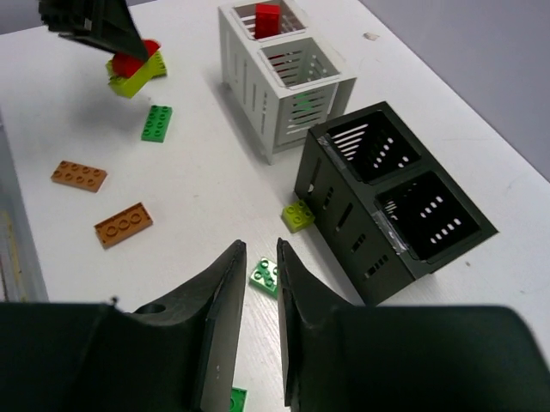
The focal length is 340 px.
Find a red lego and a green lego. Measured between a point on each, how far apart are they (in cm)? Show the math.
Red lego: at (268, 13), depth ≈ 43.0 cm
Green lego: at (157, 122), depth ≈ 50.1 cm
Gap in the image plane ≈ 20.7 cm
Depth gap = 50.1 - 43.0 = 7.1 cm
Distance = √(gap in the image plane² + depth gap²) = √(20.7² + 7.1²) = 21.9 cm
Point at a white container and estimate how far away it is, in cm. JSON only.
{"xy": [310, 90], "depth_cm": 39.4}
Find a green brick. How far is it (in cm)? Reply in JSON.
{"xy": [264, 274], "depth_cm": 40.0}
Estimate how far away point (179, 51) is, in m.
0.594
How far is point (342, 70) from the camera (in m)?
0.411
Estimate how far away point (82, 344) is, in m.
0.038
